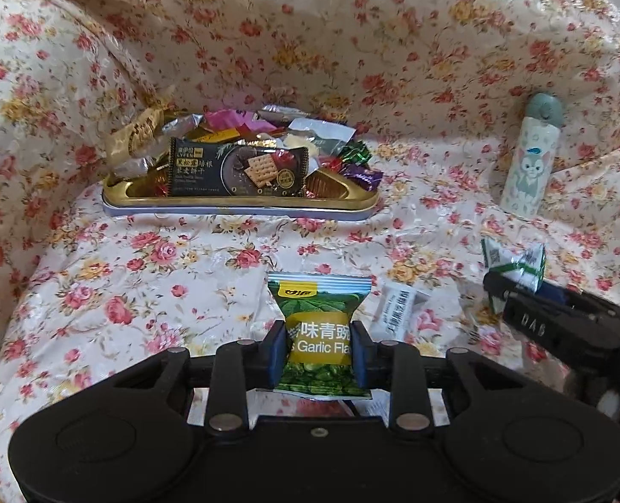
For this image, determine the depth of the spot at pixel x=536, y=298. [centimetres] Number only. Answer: 16.9
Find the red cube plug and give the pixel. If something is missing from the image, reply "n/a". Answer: n/a
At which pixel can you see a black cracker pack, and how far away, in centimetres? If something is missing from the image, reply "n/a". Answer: x=239, y=173, 29.5 centimeters
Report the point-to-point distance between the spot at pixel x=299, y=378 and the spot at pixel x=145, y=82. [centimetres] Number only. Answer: 42.3
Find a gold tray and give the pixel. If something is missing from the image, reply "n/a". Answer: x=241, y=205
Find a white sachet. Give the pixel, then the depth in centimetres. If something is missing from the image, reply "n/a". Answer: x=396, y=309, 23.8 centimeters
